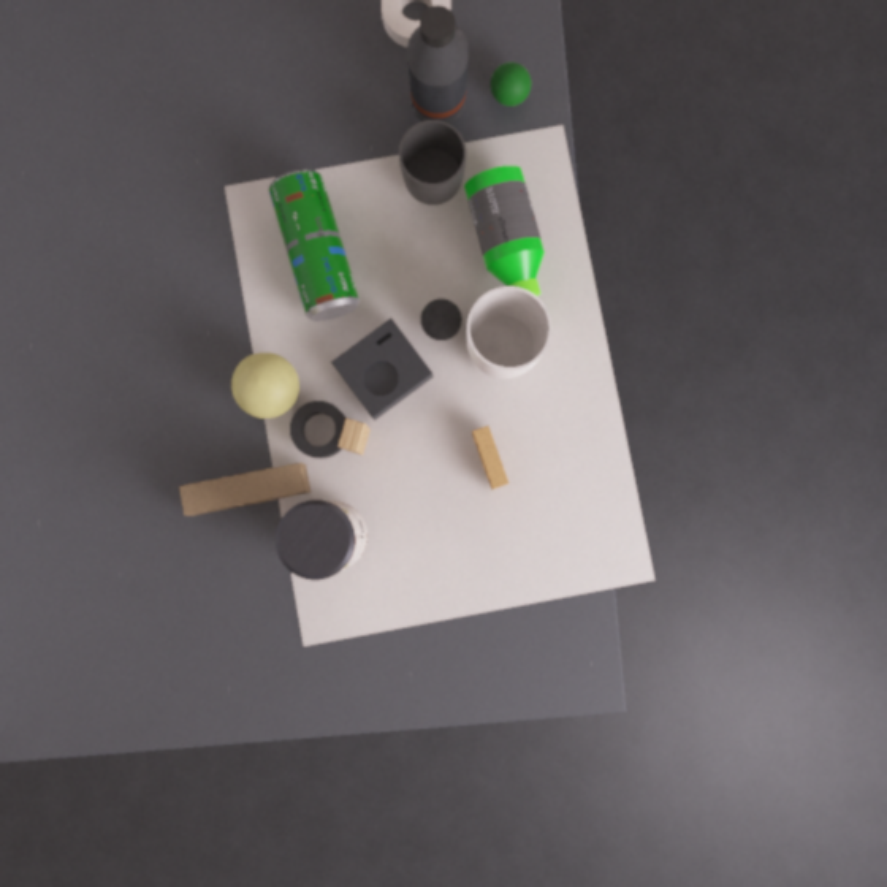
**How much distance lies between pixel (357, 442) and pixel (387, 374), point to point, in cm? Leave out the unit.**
9

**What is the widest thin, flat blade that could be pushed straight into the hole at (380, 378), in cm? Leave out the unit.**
3

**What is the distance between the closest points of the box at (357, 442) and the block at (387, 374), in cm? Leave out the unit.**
1

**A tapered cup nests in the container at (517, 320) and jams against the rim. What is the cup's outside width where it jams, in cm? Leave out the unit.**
7

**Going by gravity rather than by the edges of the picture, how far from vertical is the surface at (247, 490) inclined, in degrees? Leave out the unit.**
90

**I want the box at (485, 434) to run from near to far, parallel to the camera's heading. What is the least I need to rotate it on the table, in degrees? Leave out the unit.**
19

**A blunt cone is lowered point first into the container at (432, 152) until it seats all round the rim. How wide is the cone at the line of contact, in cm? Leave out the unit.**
6

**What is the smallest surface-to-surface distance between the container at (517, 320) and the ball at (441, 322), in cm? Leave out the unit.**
1

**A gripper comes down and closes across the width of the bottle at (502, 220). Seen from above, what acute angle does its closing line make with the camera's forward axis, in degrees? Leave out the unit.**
75

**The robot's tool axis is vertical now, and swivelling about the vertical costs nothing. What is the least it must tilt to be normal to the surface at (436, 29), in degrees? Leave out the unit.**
1

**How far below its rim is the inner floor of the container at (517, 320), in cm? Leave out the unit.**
8

